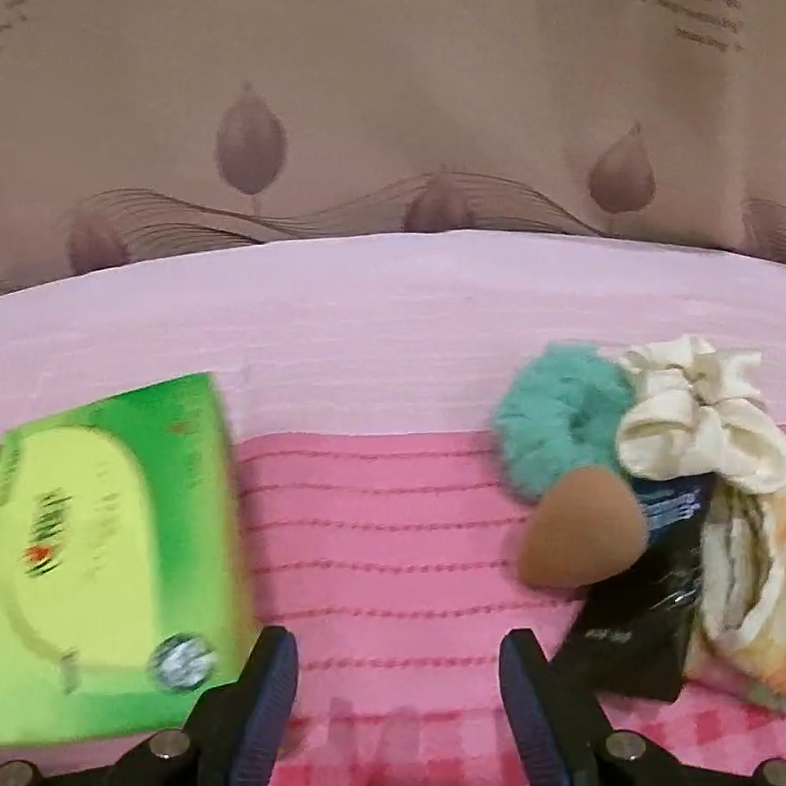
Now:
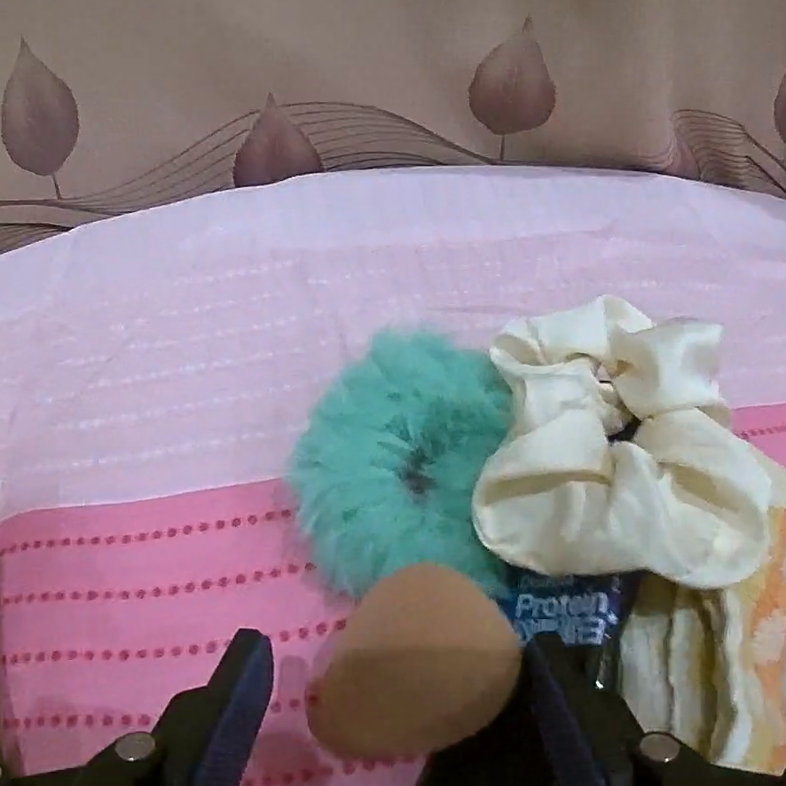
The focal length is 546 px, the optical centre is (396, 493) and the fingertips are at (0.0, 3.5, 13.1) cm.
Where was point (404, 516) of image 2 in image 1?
[572, 449]
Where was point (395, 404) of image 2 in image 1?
[564, 384]
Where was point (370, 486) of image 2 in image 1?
[552, 429]
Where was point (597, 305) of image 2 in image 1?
[684, 339]
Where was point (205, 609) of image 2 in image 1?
[427, 505]
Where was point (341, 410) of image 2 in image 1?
[532, 383]
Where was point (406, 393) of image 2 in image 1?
[572, 378]
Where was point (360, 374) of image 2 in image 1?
[543, 364]
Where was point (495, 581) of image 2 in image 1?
[629, 487]
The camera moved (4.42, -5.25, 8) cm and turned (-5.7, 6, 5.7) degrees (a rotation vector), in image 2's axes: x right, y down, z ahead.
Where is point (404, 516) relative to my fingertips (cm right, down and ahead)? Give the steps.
Match in image 1: (572, 449)
Lens distortion: small
Corrected for the turn = (572, 449) rotated by (5.7, -6, -5.7) degrees = (505, 381)
Disparity in y = 381 − 516 = -135 px
Pixels from centre = 381 − 493 = -112 px
Depth = (focal length × move down − pixels from centre × move ahead) ÷ disparity = (546 × (-5.25) − (-112) × 8) ÷ (-135) = (-2866.5 − (-896)) ÷ (-135) = -1970.5 ÷ (-135) = 14.6 cm
Right of the camera = (x − centre x) × depth ÷ focal length = (404 − 396) × 14.6 ÷ 546 = 0.2 cm
Down from the camera = (y − centre y) × depth ÷ focal length = (516 − 493) × 14.6 ÷ 546 = 0.6 cm
From the fingertips = (right, down, depth) − fingertips = (0.2, 0.6, 14.6) − (0.0, 3.5, 13.1) = (0.2, -2.9, 1.5) cm
If I closed now, would that point be between the fingertips? no
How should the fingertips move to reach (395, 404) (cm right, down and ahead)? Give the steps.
Match in image 1: (564, 384)
Lens distortion: too large to triangulate
Depth ≈ 15.0 cm
Right of the camera = (x − centre x) × depth ÷ focal length = (395 − 396) × 15.0 ÷ 546 = 0.0 cm
Down from the camera = (y − centre y) × depth ÷ focal length = (404 − 493) × 15.0 ÷ 546 = -2.4 cm
From the fingertips = (right, down, depth) − fingertips = (0.0, -2.4, 15.0) − (0.0, 3.5, 13.1) = (0.0, -5.9, 1.9) cm
If I closed now, would that point be between the fingertips? no
